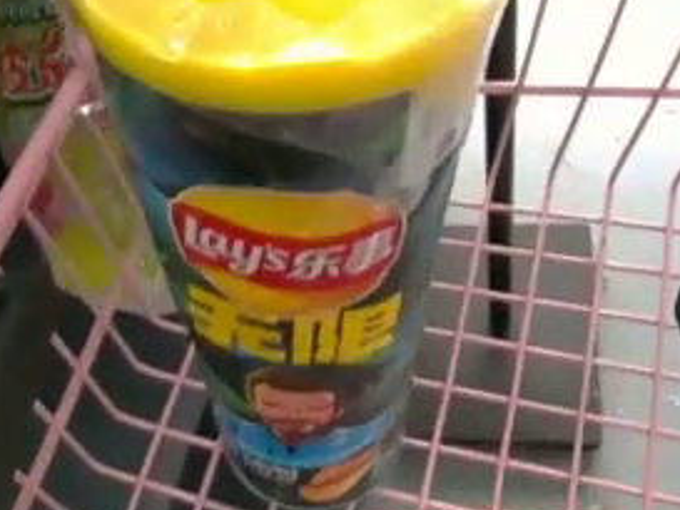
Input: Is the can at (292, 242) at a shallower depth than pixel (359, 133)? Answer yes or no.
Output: no
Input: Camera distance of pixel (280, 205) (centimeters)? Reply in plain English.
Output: In this image, the depth of pixel (280, 205) is roughly 13.4 centimeters.
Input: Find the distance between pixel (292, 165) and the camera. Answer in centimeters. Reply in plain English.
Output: The estimated depth of pixel (292, 165) from the camera is 12.4 centimeters.
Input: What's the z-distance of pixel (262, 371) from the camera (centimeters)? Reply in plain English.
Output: The camera sees pixel (262, 371) at a depth of 18.8 centimeters.
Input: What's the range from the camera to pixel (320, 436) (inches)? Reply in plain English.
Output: Along the camera's viewing axis, pixel (320, 436) is 8.6 inches out.
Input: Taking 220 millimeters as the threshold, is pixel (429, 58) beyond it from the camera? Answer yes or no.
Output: no
